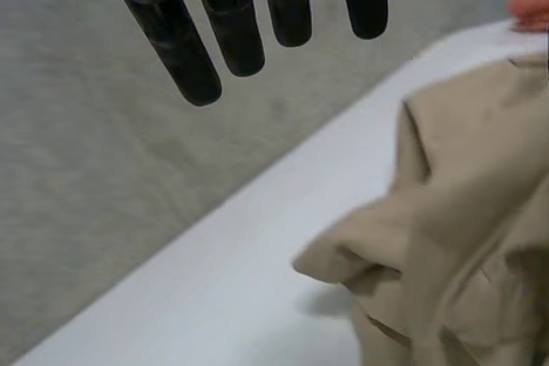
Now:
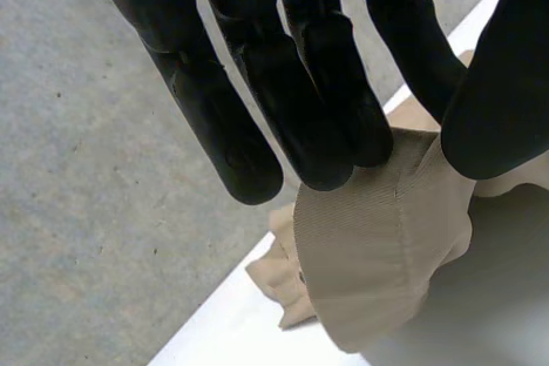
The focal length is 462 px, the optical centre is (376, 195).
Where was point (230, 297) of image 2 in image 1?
[81, 337]
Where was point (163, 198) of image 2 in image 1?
[16, 209]
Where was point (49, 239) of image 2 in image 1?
out of view
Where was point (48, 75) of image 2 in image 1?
out of view
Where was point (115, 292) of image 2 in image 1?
out of view
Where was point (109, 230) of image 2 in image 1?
out of view
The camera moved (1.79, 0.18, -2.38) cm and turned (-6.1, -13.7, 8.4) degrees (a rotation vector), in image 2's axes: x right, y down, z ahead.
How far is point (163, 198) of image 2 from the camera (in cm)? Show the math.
Same point in image 1: (16, 209)
Lens distortion: small
Without the rotation = (16, 209) rotated by (6.1, 13.7, -8.4) degrees = (170, 199)
Shift in x = 170 - 163 = 7 px, too small to triangulate
Depth by eye ≈ 63.4 cm
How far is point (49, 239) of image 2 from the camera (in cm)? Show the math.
Same point in image 1: out of view, so can't triangulate
Depth by eye ≈ 57.3 cm
